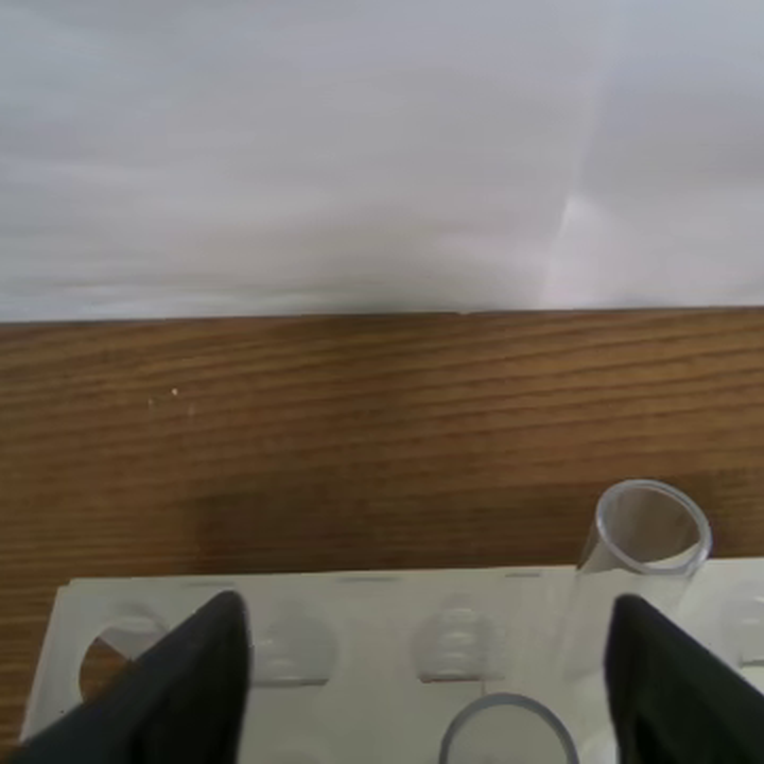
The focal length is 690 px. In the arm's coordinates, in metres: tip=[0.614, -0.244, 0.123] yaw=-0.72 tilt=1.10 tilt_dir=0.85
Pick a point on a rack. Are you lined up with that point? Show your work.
Rack: at (393, 701)
Where the gripper would land, going straight down: (423, 692)
Gap right in the picture: about -0.005 m
Gap up in the picture: about -0.002 m
Picture right, in the arm's axes = (cos(yaw), sin(yaw)) = (cos(-0.72), sin(-0.72)) = (0.752, -0.659)
Picture up, in the arm's axes = (-sin(yaw), cos(yaw)) = (0.659, 0.752)
Move = gap right * picture right + gap up * picture up = -0.005 * (0.752, -0.659) + (-0.002) * (0.659, 0.752) = (-0.005, 0.002) m
Target = tip + move = (0.614, -0.244) + (-0.005, 0.002) = (0.609, -0.242) m
Distance to move = sqrt((-0.005)^2 + 0.002^2) = 0.005 m
Lined up (within 0.02 m)? 0.005 < 0.02, so yes
